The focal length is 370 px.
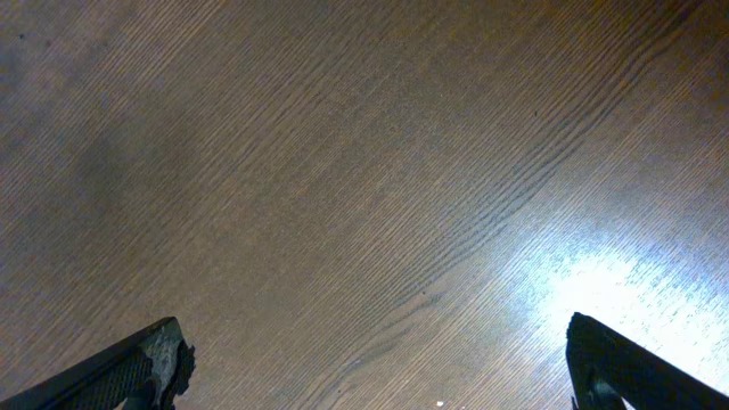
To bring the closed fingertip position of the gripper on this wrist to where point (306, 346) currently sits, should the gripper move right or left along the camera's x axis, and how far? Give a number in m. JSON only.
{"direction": "left", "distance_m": 0.042}

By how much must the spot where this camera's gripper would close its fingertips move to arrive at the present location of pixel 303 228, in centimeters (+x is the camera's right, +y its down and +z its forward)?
(-4.4, -1.6, 19.1)

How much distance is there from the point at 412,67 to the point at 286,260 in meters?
0.179

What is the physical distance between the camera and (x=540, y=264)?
29.3 cm

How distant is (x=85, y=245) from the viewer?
11.00 inches

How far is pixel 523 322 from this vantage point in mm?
293

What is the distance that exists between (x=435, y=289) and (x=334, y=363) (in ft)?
0.321

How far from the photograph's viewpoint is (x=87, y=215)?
0.279m

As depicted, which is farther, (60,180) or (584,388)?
(60,180)

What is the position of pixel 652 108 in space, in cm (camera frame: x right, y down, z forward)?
(23.5, -7.7, 29.6)

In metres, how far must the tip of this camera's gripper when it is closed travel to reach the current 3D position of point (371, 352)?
0.210

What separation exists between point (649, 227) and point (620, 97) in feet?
0.353

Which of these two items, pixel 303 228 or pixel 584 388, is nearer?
pixel 584 388

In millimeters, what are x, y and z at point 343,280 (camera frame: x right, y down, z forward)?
(-14, 60, 287)

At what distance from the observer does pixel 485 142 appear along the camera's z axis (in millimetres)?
291

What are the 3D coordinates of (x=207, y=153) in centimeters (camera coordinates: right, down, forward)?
(-11.7, -3.9, 28.2)

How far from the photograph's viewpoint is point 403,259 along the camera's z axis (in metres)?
0.289

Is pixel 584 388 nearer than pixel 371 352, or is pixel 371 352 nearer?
pixel 584 388

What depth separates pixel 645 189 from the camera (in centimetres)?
29.6

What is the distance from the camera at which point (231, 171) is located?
0.929 ft

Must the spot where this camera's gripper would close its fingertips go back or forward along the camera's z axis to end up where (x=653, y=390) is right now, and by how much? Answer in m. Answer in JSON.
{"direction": "back", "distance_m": 0.033}

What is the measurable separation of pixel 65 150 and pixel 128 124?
2.02 inches

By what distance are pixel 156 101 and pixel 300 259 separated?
16.3 cm

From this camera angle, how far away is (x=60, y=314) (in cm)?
27.9

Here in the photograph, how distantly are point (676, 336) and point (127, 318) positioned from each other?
43.7 centimetres
